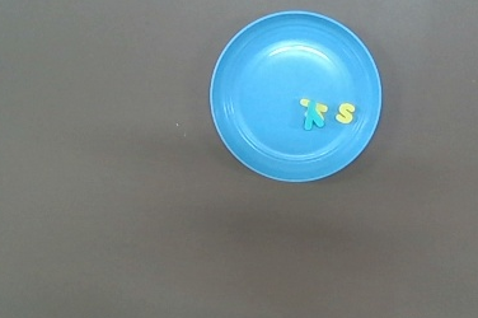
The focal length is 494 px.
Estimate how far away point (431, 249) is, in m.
0.622
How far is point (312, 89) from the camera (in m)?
0.584
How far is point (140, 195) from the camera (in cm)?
62.6
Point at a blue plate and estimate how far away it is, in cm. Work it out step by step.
Pixel: (262, 89)
Opposite edges: (210, 97), (382, 97)
Span in the image = 382 − 210 = 172 px
Real span ≈ 19.8 cm
Depth = focal length × real span / span in the image = 494 × 19.8 / 172 = 56.9 cm
